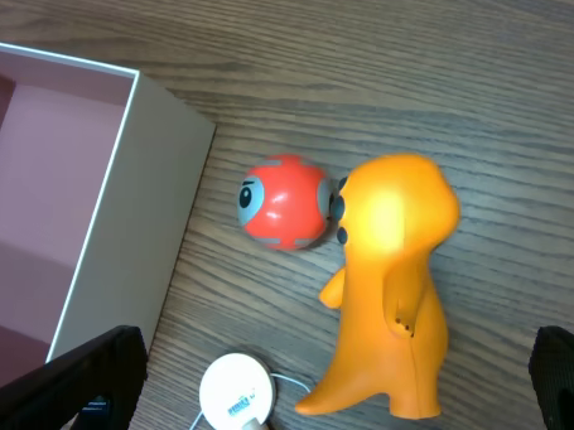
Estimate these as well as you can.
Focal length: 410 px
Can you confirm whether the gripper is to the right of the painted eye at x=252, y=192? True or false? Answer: True.
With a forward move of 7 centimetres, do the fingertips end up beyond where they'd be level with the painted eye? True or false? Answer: False.
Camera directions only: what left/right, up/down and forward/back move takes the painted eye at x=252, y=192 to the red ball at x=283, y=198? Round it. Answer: Right by 2 centimetres, then down by 0 centimetres, then back by 0 centimetres.
